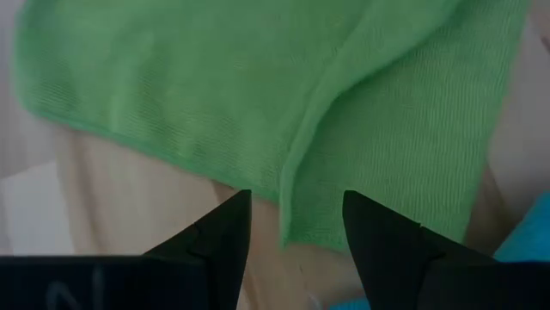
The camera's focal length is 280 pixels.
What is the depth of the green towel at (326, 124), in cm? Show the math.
True size ~ 23.9 cm
Opposite edges: (67, 124), (493, 124)
Size in the image = 493 - 67 = 426 px
Distance from the camera = focal length * true size / size in the image = 280 * 23.9 / 426 = 15.7 cm
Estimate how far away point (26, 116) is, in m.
0.17
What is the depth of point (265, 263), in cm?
14.5
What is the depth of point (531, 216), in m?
0.11
